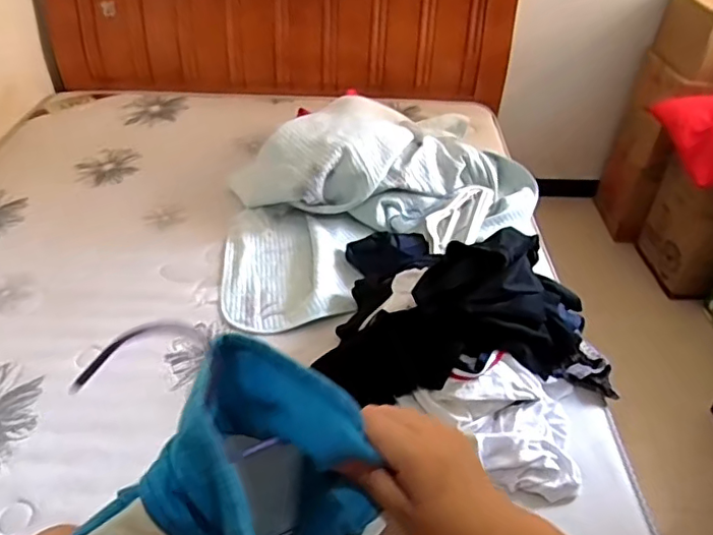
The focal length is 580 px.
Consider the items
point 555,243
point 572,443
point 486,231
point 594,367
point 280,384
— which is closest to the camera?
point 280,384

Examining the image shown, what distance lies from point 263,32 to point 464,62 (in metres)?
0.755

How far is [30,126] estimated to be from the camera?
78.54 inches

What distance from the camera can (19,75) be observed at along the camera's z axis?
202.4cm

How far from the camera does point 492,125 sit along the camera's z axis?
2.113 meters

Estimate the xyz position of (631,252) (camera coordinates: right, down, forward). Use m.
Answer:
(1.069, -0.057, 2.265)

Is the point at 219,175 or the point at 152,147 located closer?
the point at 219,175

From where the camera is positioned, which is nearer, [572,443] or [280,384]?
[280,384]

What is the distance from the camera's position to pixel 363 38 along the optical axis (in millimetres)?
2152

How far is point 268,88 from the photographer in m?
2.220

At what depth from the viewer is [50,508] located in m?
1.029

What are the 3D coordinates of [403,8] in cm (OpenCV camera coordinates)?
(16.9, -93.3, 209.6)

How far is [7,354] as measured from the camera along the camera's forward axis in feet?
4.190

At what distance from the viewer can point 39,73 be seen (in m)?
2.125

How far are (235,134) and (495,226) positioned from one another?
99.0 centimetres

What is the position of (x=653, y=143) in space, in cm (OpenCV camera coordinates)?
(106.4, -44.2, 208.3)

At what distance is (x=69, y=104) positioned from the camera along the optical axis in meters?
2.112

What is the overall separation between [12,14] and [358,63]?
3.960 ft

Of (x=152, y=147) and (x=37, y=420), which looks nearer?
(x=37, y=420)

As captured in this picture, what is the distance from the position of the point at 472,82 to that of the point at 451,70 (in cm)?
9.5

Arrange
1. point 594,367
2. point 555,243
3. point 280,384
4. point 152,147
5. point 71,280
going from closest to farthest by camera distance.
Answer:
point 280,384 → point 594,367 → point 71,280 → point 152,147 → point 555,243

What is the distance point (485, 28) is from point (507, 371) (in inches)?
57.76

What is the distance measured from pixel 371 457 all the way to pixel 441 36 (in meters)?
2.075
